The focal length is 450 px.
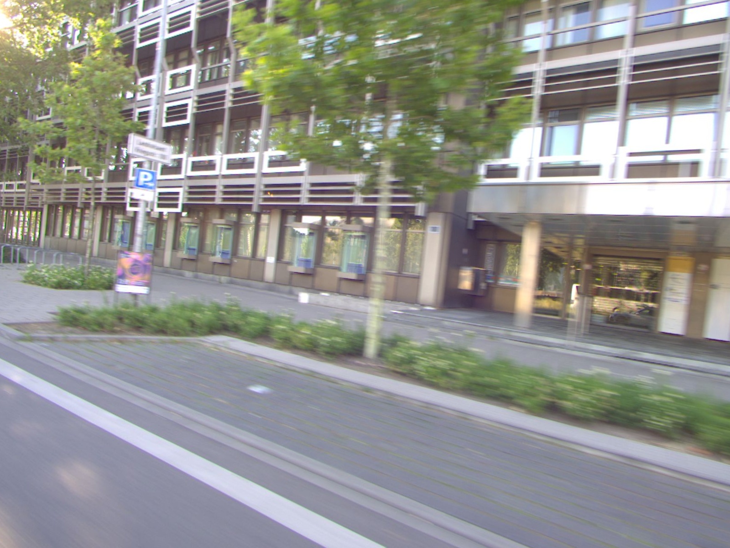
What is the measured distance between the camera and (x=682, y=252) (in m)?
13.6

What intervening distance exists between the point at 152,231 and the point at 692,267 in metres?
24.2

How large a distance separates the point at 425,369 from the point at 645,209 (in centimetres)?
595

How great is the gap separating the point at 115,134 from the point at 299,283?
786 cm

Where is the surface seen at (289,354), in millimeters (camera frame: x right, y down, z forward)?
(-1239, 1269, 7360)

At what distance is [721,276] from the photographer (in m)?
12.8

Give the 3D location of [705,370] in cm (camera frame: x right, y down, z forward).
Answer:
(663, 180, 855)

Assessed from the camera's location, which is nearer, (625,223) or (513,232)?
(625,223)

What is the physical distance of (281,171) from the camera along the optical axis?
58.0 feet

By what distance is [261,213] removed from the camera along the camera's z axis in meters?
20.2

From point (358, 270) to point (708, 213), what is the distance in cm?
1082

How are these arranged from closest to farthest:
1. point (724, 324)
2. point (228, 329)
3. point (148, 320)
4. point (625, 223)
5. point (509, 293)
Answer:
point (148, 320)
point (228, 329)
point (625, 223)
point (724, 324)
point (509, 293)

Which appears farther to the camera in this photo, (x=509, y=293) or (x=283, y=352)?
(x=509, y=293)

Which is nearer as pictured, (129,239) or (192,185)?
(192,185)

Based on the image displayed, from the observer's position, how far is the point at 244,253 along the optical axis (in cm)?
2053

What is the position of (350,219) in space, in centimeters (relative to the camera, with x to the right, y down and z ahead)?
(-56, -197, 1719)

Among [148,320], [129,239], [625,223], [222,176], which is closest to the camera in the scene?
[148,320]

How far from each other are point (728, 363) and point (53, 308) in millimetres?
13683

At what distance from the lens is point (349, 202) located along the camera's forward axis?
52.0 feet

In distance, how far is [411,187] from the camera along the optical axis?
8.07 metres

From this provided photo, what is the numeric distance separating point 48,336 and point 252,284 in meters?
12.8

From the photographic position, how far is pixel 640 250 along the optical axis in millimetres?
14270

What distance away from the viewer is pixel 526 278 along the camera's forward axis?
11.1m
